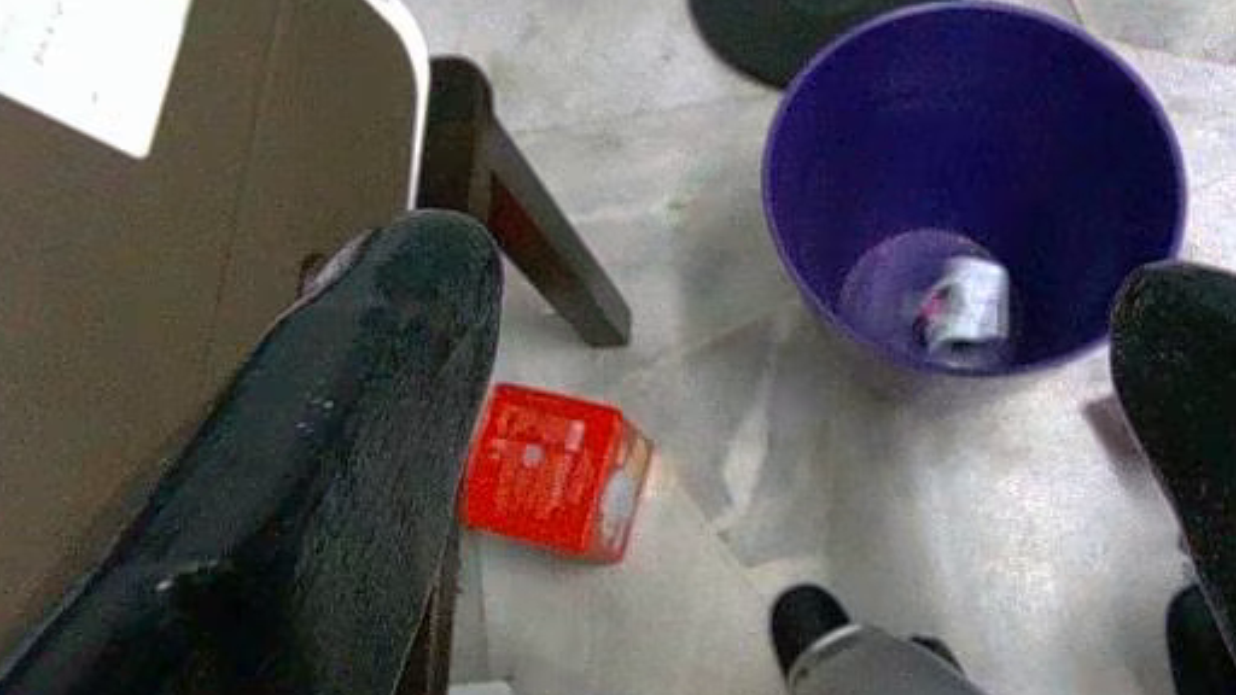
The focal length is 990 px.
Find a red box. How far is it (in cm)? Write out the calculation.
Location: (556, 474)
Edges: (537, 549), (580, 398)
Span in pixels = √((580 - 537)² + (549 - 398)²) = 157 px
Physical span ≈ 11.3 cm
Depth = focal length · physical span / span in pixels = 990 · 11.3 / 157 = 71.3 cm
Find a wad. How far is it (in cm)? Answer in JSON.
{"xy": [962, 305], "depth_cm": 83.1}
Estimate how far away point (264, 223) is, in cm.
32.2
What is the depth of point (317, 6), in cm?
36.3
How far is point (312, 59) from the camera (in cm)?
35.7
